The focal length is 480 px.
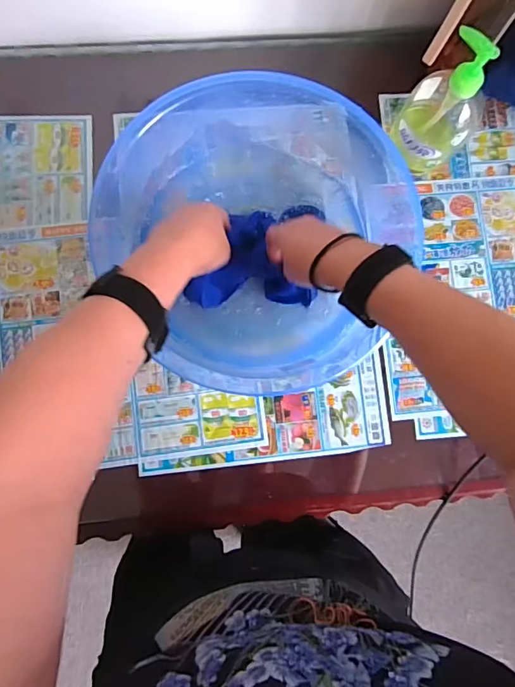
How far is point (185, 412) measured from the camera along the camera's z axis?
56.1cm

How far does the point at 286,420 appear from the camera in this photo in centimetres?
56.8

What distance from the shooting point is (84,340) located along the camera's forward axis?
11.42 inches

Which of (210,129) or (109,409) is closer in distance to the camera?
(109,409)

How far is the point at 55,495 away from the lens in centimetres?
25.3

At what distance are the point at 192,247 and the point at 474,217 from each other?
41.9cm

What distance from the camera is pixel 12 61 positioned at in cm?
61.4

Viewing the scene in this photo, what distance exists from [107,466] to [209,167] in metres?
0.367

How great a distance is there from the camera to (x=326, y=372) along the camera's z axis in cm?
56.7

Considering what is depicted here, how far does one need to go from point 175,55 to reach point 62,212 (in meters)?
0.260

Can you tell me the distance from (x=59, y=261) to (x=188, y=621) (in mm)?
419

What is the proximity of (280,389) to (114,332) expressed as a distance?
0.961 ft

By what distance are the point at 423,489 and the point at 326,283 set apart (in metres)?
0.319

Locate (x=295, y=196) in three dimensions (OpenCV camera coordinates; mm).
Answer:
(46, -177, 575)

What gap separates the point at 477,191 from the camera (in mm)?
618

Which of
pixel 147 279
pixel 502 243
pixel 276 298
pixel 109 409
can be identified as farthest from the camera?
pixel 502 243

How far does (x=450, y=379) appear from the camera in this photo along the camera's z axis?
32.7 cm

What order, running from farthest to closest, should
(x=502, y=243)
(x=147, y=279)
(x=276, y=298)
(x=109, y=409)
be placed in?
(x=502, y=243)
(x=276, y=298)
(x=147, y=279)
(x=109, y=409)

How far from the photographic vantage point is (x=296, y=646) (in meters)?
0.238

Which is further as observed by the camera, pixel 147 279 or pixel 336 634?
pixel 147 279

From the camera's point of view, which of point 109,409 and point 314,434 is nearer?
point 109,409

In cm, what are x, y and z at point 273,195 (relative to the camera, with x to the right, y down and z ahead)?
(1.9, -17.8, 57.6)

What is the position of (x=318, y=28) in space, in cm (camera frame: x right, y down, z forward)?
(7.9, -40.9, 62.3)
